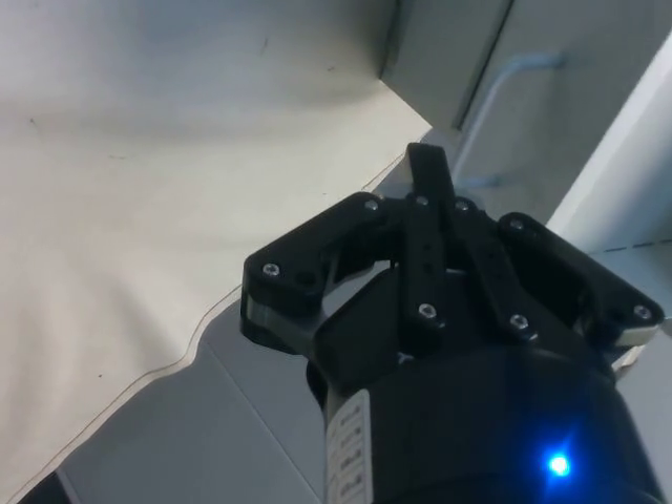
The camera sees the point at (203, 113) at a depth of 0.470 m.
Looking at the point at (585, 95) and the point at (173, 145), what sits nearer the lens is the point at (585, 95).
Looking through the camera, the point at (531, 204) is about 0.273 m away.
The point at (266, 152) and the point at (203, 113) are 0.087 m apart.
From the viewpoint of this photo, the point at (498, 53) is 0.464 m away.
